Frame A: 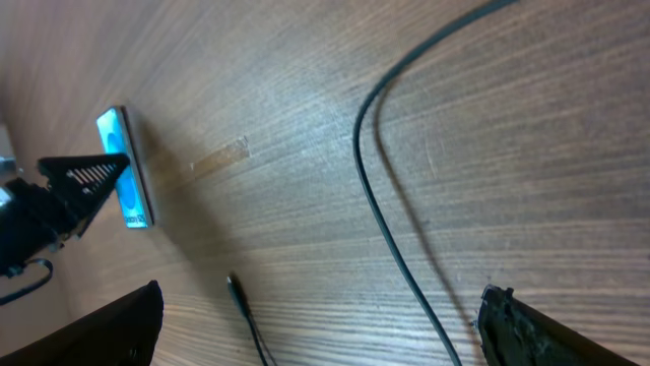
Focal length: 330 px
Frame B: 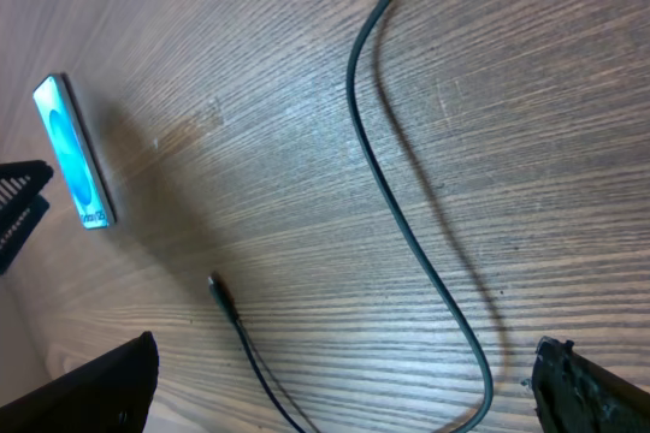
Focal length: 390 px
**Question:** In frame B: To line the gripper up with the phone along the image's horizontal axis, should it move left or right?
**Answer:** left

